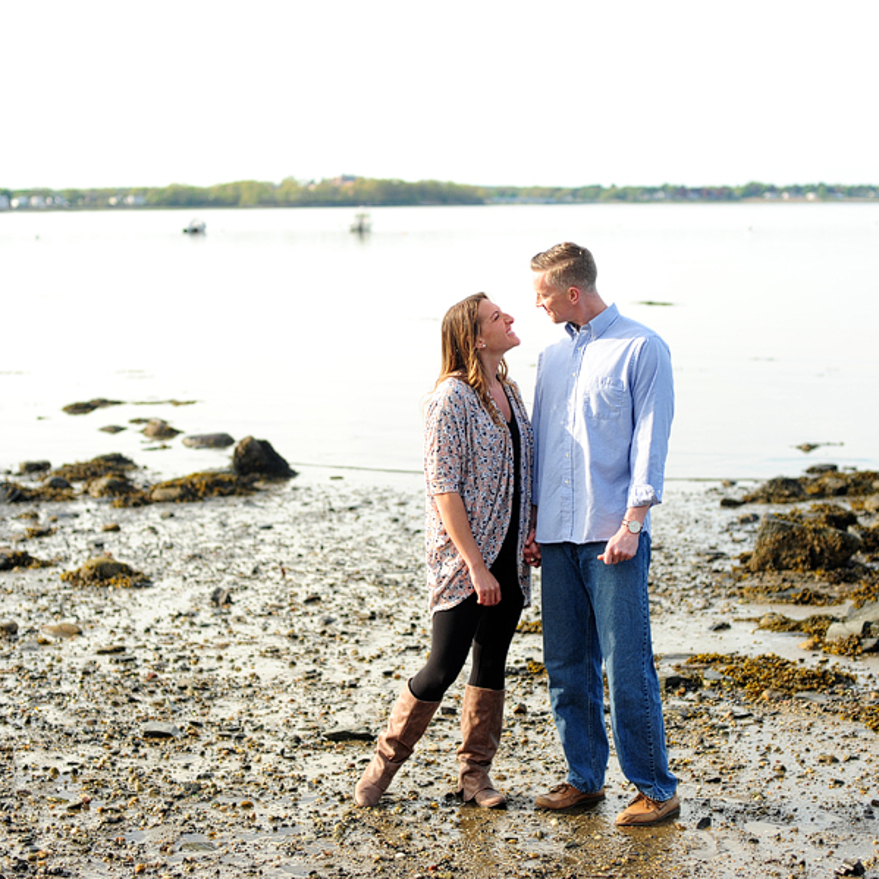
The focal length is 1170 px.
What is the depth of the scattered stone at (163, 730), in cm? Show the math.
Edge pixels: (141, 728), (179, 729)
Physical size ~ 21.5 cm
Apparent size = sqrt((179 - 141)**2 + (729 - 728)**2) = 38 px
Distance from the camera = focal length * physical size / apparent size = 1170 * 21.5 / 38 = 662.0 cm
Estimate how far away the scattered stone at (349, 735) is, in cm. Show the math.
Edge pixels: (323, 736), (375, 736)
Physical size ~ 29.7 cm
Apparent size = 375 - 323 = 52 px
Distance from the camera = focal length * physical size / apparent size = 1170 * 29.7 / 52 = 668.2 cm
